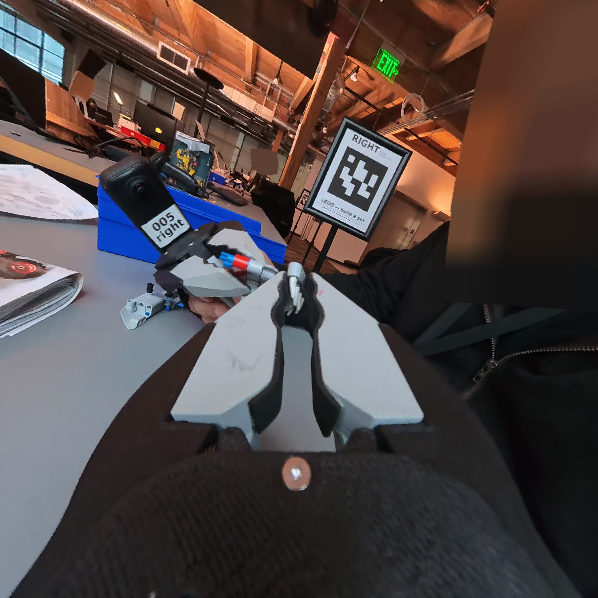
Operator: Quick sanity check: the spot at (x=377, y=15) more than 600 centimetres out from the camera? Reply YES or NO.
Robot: NO
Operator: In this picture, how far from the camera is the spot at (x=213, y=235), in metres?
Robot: 0.24 metres
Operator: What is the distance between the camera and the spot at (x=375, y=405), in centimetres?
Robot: 7 centimetres
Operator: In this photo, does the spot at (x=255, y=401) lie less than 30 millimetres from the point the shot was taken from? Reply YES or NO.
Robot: NO
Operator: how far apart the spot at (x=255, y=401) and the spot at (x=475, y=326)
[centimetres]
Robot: 31 centimetres
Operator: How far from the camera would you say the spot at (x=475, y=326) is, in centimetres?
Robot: 29 centimetres
